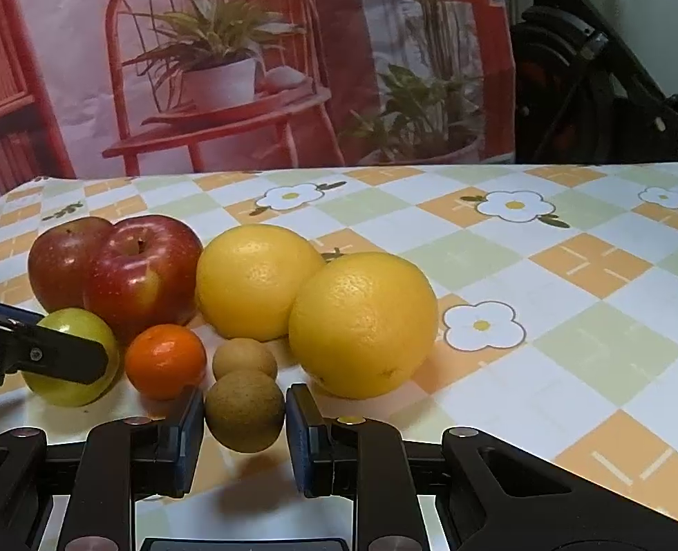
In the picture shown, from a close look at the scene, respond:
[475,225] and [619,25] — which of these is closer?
[475,225]

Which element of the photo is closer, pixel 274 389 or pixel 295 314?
pixel 274 389

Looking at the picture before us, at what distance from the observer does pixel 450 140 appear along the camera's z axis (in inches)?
45.31

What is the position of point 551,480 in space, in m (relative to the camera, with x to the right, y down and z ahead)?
(0.036, 0.032, 0.074)

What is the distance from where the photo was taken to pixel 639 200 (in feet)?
1.071

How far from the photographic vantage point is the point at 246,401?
13.6 centimetres

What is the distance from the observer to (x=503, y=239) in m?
0.301

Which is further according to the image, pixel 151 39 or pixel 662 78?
pixel 662 78

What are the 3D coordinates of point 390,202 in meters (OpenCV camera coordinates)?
(0.038, -0.053, 0.375)

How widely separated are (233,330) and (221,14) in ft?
2.616

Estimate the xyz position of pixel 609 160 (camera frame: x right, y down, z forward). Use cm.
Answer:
(66.4, -27.0, 110.0)

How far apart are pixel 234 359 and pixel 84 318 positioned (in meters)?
0.070

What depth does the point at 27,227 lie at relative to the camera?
0.448m

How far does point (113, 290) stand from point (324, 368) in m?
0.109

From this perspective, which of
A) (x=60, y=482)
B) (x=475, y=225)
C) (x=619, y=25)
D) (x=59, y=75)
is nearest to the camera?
(x=60, y=482)

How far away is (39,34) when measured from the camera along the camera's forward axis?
27.51 inches

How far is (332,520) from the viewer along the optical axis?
0.154 meters

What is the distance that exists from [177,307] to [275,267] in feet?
0.181

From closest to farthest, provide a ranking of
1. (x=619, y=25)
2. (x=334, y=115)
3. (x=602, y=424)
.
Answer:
(x=602, y=424) < (x=334, y=115) < (x=619, y=25)

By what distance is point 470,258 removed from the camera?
0.948 feet

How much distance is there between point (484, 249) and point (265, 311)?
0.467 ft

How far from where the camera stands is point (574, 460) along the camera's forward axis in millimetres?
158

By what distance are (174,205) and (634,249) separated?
0.361m
